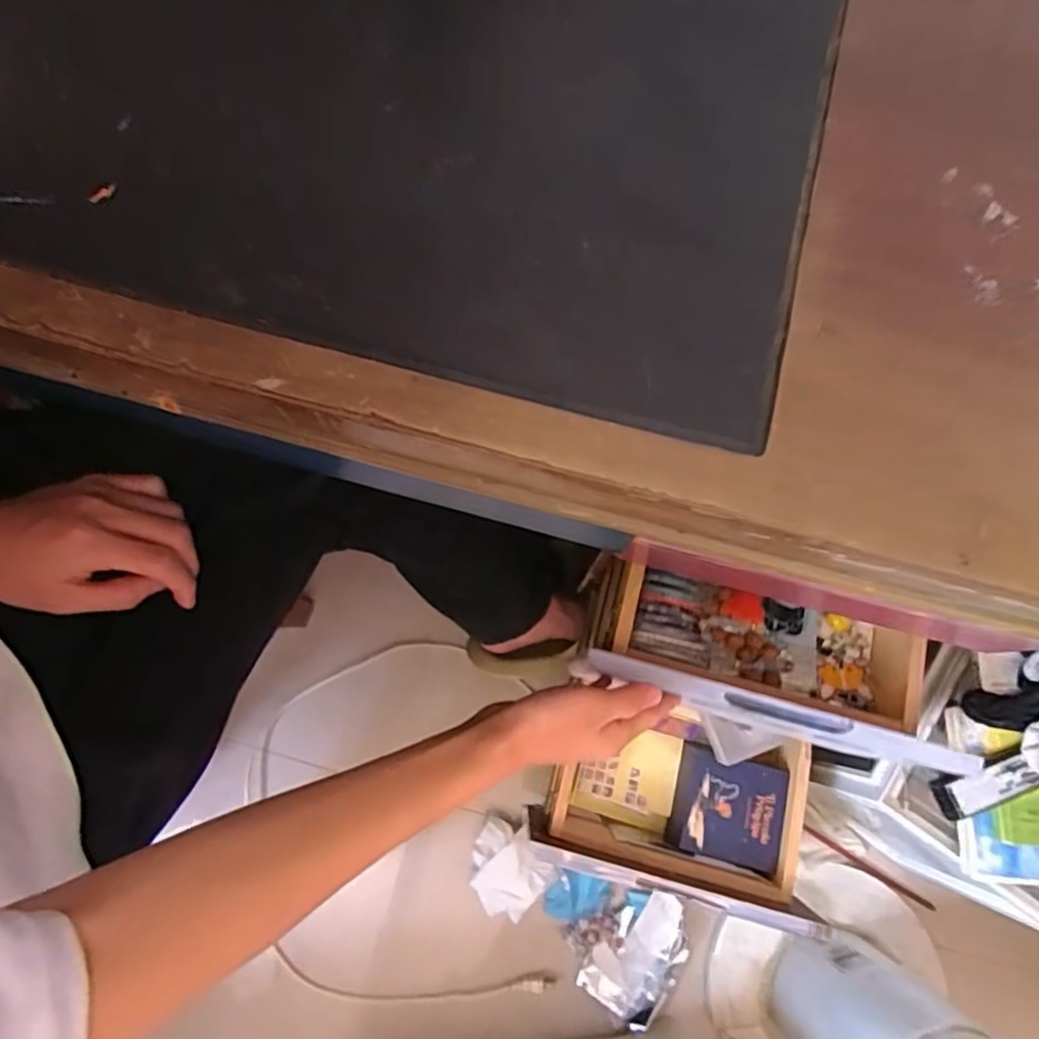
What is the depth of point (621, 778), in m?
0.696
